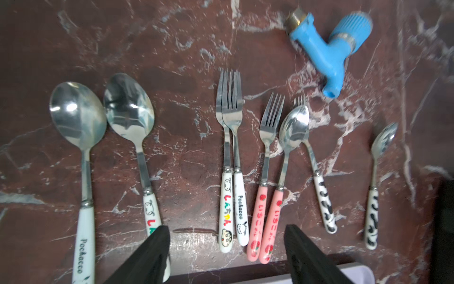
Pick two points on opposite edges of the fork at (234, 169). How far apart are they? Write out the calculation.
True span ≈ 17.6 cm
Edges: (230, 70), (238, 242)
Span in pixels = √((238 − 230)² + (242 − 70)²) = 172 px
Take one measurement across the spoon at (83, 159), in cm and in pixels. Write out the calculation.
True span ≈ 13.1 cm
Edges: (73, 82), (95, 248)
Span in pixels = √((95 − 73)² + (248 − 82)²) = 167 px
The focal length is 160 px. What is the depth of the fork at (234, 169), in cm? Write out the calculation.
Distance = focal length × true span ÷ span in pixels = 160 × 17.6 ÷ 172 = 16.4 cm
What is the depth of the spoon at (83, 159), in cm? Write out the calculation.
Distance = focal length × true span ÷ span in pixels = 160 × 13.1 ÷ 167 = 12.6 cm
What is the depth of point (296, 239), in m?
0.081
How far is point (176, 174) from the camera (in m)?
0.164
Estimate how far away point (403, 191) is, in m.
0.278
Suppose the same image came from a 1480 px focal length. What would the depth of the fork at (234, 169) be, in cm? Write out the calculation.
Distance = focal length × true span ÷ span in pixels = 1480 × 17.6 ÷ 172 = 151.4 cm
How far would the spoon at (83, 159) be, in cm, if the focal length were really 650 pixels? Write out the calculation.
Distance = focal length × true span ÷ span in pixels = 650 × 13.1 ÷ 167 = 51.0 cm
